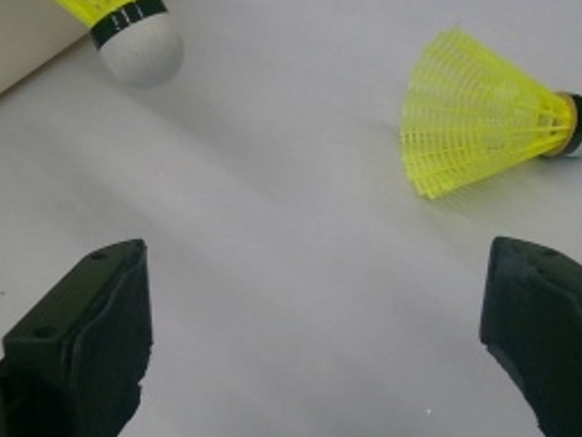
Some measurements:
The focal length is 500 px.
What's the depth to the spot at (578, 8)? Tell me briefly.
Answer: The estimated depth of the spot at (578, 8) from the camera is 28.7 centimeters.
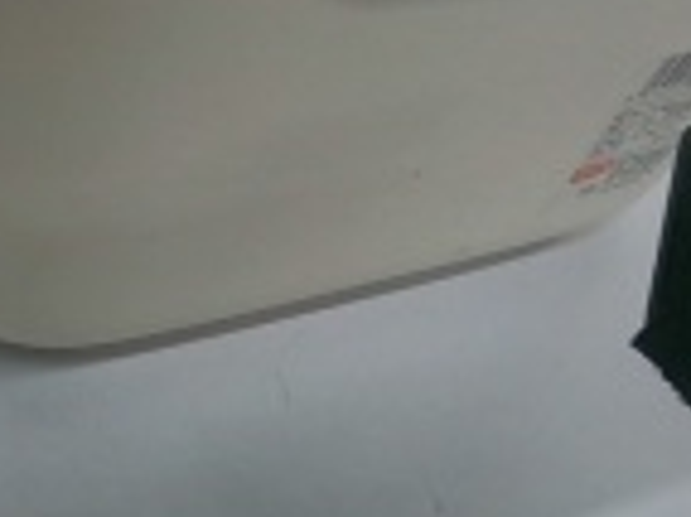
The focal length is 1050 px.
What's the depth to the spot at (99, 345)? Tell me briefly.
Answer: The estimated depth of the spot at (99, 345) from the camera is 17.6 centimeters.
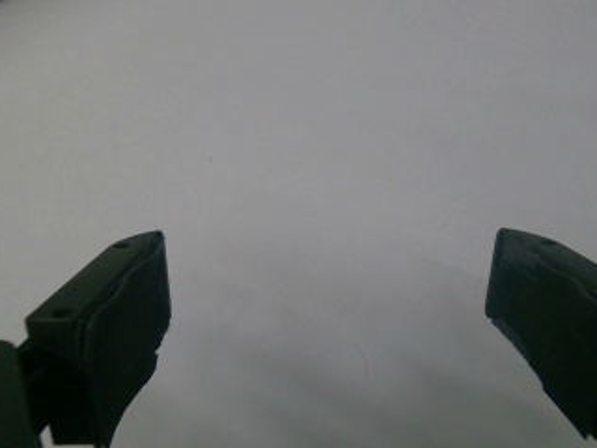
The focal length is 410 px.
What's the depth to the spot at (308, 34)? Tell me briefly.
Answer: The estimated depth of the spot at (308, 34) from the camera is 24.6 centimeters.
